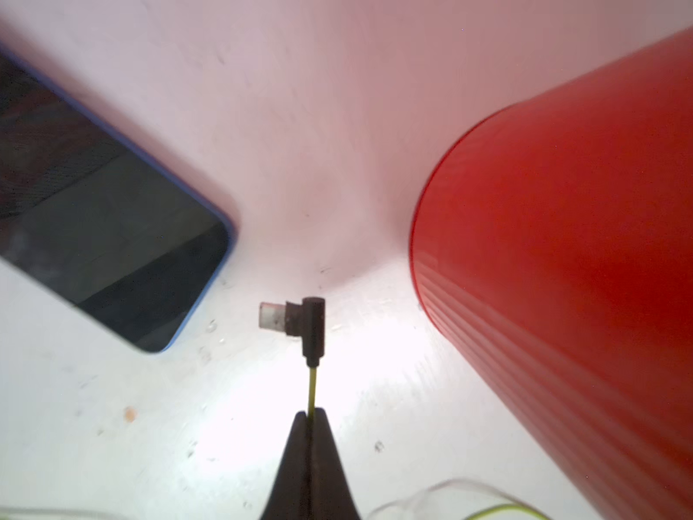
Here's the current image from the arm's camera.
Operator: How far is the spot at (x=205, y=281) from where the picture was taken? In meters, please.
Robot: 0.122 m
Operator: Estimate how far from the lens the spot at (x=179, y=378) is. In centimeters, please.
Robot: 13.5 cm
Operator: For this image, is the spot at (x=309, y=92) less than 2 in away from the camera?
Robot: no
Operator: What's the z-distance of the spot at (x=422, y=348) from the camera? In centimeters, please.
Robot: 14.3 cm
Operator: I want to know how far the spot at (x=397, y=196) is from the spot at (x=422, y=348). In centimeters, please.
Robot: 6.8 cm
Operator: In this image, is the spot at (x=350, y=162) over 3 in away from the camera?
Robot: yes
